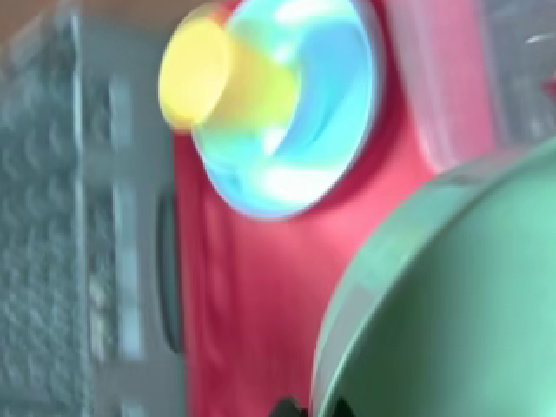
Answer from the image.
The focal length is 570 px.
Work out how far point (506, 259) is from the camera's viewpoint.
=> Approx. 12.3 cm
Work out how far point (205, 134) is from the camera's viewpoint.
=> Approx. 43.4 cm
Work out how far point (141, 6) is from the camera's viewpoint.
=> Approx. 62.9 cm
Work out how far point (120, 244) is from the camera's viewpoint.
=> Approx. 49.6 cm
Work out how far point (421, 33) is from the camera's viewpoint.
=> Approx. 26.8 cm
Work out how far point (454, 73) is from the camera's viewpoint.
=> Approx. 28.9 cm
